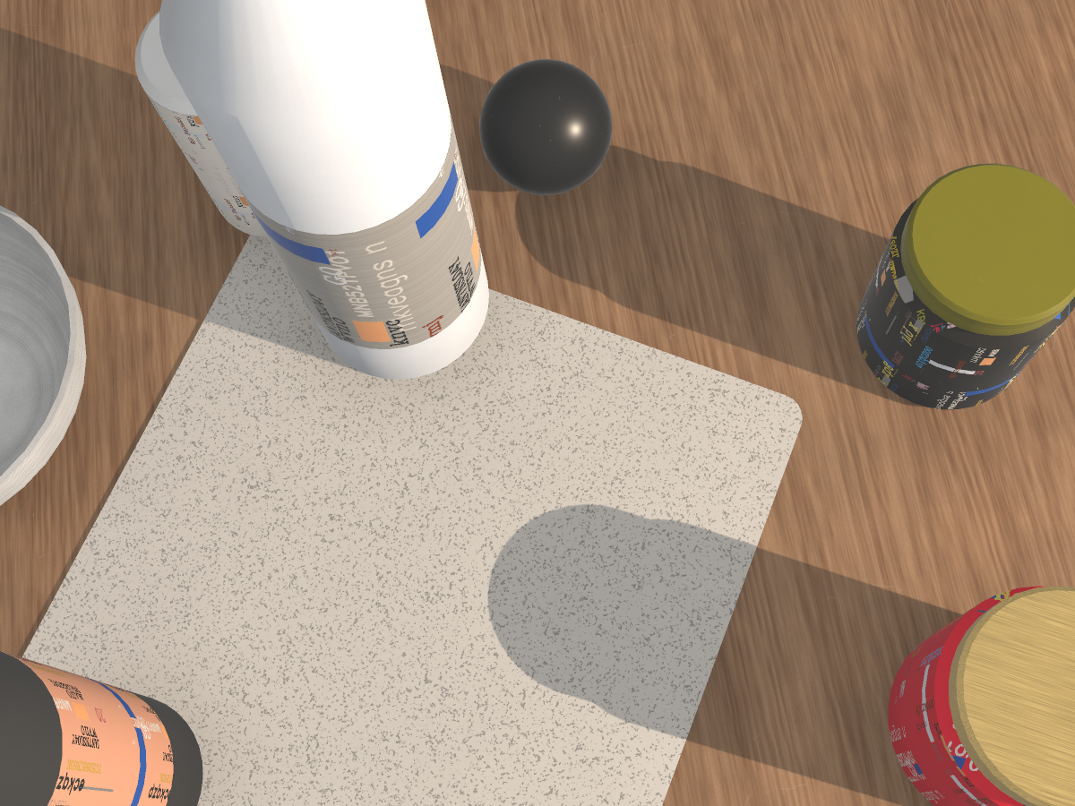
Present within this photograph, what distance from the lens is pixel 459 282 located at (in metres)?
0.553

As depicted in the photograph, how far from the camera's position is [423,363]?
0.597m

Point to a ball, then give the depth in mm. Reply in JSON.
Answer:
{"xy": [546, 127], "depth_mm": 586}

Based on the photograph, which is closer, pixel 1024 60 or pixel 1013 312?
pixel 1013 312

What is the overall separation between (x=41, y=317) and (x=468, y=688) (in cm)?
28.4

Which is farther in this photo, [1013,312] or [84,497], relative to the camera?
[84,497]

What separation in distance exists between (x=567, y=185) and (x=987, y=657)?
0.978 feet

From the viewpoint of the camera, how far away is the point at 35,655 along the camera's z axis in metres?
0.575

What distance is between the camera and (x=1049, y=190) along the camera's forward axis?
51.5 centimetres

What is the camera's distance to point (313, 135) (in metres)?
0.402

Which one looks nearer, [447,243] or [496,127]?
[447,243]

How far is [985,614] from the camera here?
0.453 metres

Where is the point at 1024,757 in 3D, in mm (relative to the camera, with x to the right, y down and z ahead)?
(172, 125, 434)

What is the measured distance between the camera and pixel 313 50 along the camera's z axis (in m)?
0.379

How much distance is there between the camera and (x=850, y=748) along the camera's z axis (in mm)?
542

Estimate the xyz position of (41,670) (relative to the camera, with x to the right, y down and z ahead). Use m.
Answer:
(-0.174, 0.094, 0.432)

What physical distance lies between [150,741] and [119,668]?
0.086 metres

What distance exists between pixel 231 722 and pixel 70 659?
84mm
